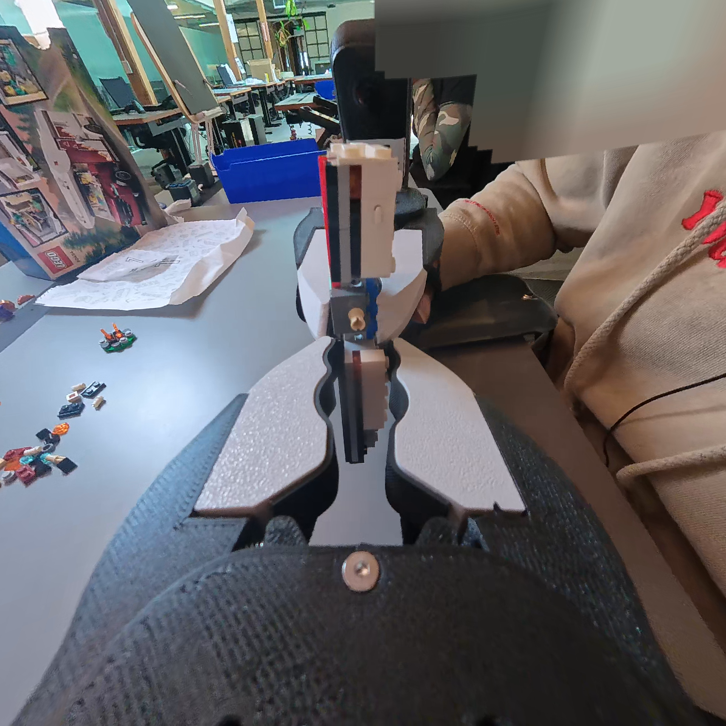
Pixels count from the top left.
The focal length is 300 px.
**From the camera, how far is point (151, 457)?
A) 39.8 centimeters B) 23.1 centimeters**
B

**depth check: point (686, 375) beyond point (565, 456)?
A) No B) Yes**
A

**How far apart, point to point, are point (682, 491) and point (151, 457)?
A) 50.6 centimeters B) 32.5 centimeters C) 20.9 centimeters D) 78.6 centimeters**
B

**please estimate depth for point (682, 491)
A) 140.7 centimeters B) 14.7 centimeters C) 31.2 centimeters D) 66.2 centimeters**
B

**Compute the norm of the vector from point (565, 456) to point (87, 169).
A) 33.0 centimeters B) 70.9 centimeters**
B

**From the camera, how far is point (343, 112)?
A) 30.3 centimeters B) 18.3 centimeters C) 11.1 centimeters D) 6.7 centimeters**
B

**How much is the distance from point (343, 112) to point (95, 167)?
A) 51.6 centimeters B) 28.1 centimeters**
A

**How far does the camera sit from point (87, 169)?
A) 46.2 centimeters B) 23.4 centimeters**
A

